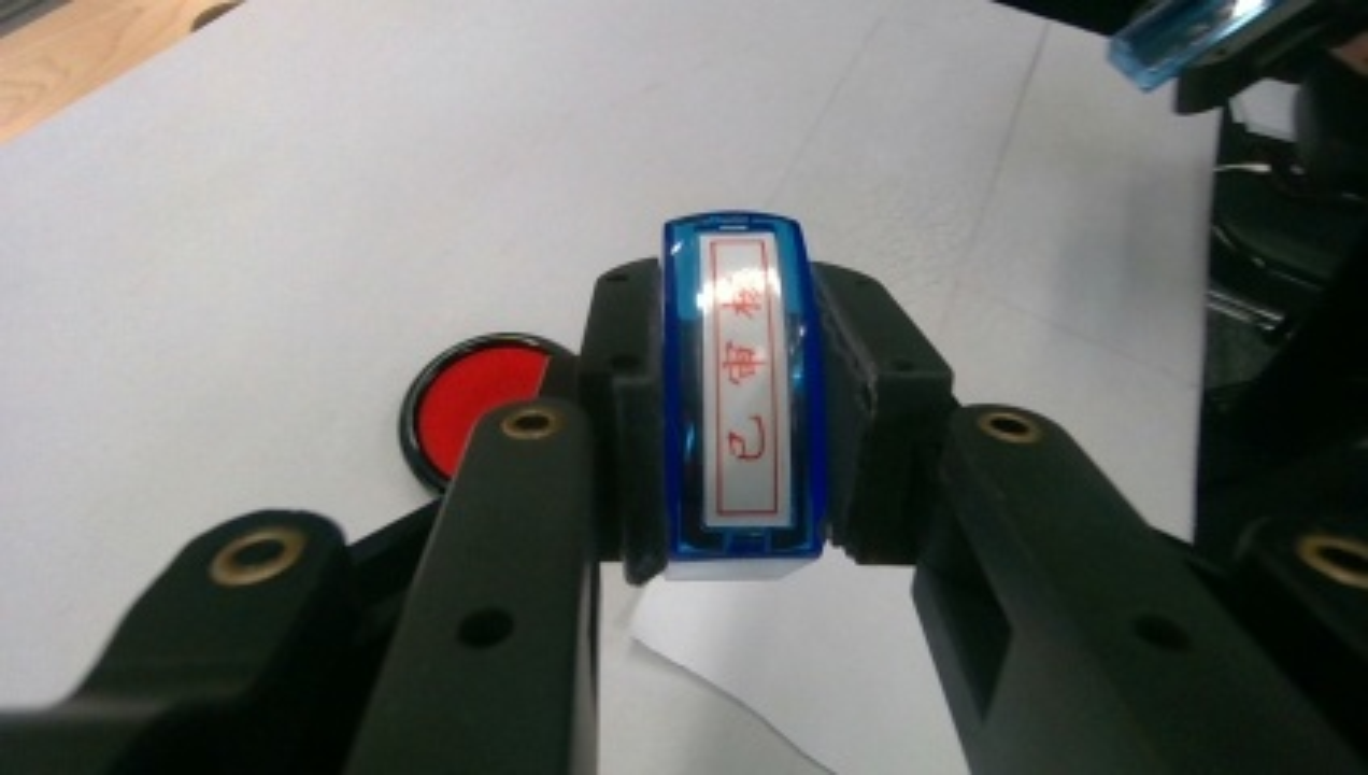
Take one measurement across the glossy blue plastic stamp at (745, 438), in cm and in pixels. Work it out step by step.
Real size ≈ 5.5 cm
Endpoints: (745, 214), (745, 576)
Size in the image = 576 − 214 = 362 px
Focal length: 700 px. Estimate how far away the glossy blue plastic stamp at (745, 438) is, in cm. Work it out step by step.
Depth = focal length × real size ÷ size in the image = 700 × 5.5 ÷ 362 = 10.6 cm
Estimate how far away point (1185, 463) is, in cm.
26.7
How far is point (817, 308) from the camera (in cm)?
10.5
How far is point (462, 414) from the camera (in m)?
0.23
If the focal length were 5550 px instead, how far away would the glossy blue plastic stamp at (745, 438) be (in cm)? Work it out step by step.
Depth = focal length × real size ÷ size in the image = 5550 × 5.5 ÷ 362 = 84.3 cm
